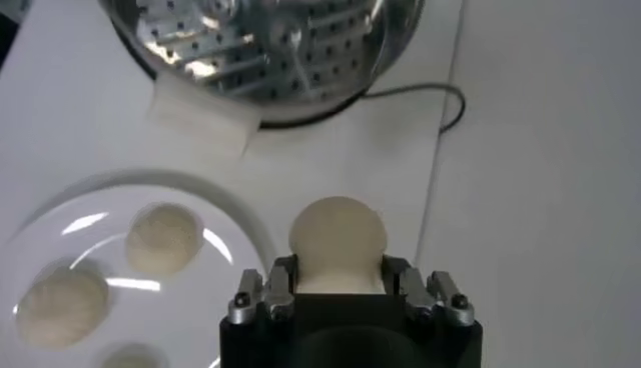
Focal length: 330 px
Seen from the camera, point (325, 210) lies at a depth of 23.9 centimetres.
Seen from the camera, point (262, 347) lies at a depth of 13.0 centimetres.
Seen from the camera, point (299, 320) lies at a depth of 14.5 centimetres.
